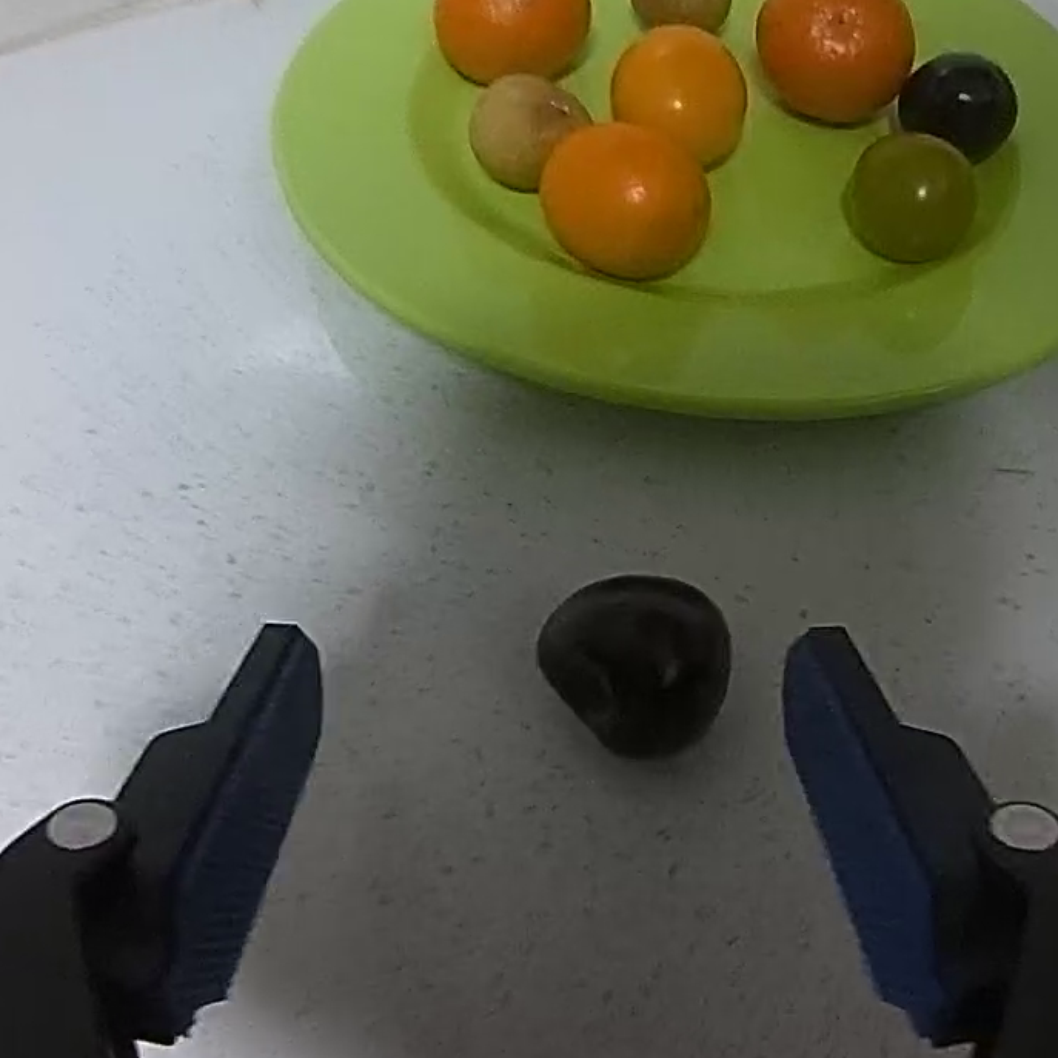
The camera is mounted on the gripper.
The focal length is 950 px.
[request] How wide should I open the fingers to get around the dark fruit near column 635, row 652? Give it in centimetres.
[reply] roughly 2.5 centimetres
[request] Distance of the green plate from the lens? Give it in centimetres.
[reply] roughly 17.7 centimetres
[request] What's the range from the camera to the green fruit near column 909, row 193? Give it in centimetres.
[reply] roughly 18.3 centimetres
